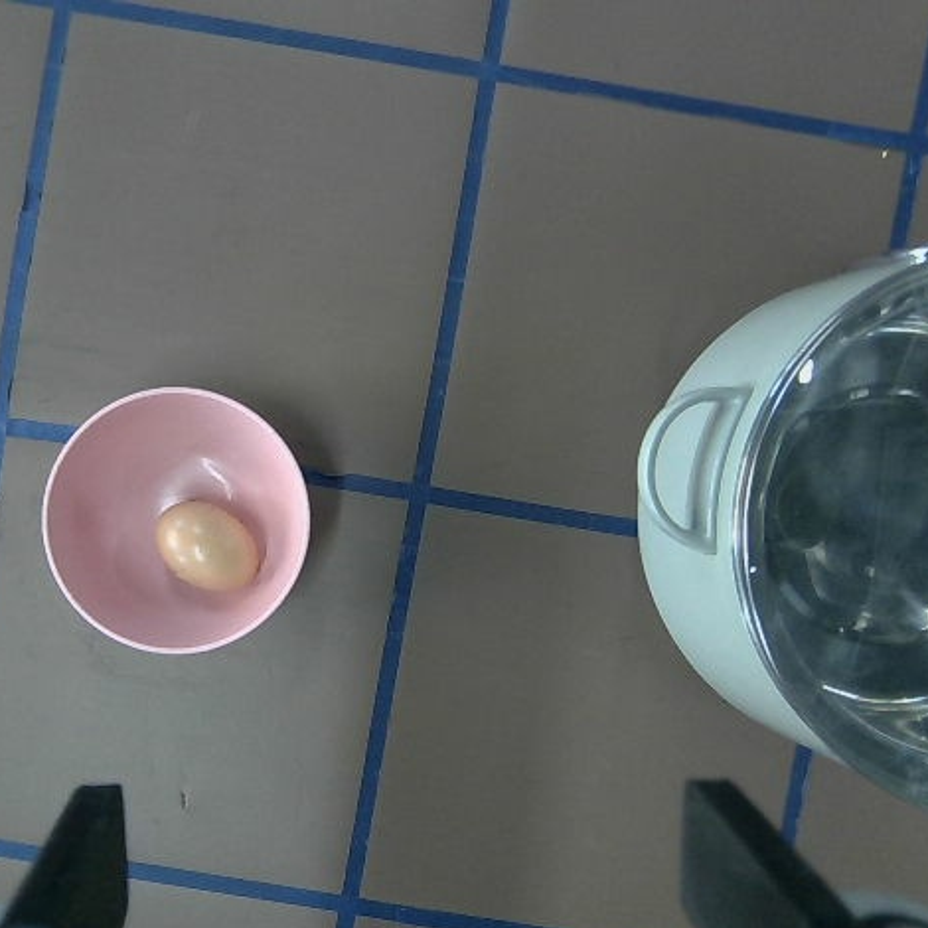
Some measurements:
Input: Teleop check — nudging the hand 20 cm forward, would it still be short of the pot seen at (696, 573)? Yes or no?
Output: yes
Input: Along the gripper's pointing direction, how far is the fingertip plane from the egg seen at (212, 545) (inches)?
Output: 12.5 in
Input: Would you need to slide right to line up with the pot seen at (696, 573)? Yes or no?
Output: yes
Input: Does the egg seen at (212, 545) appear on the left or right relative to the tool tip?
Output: left
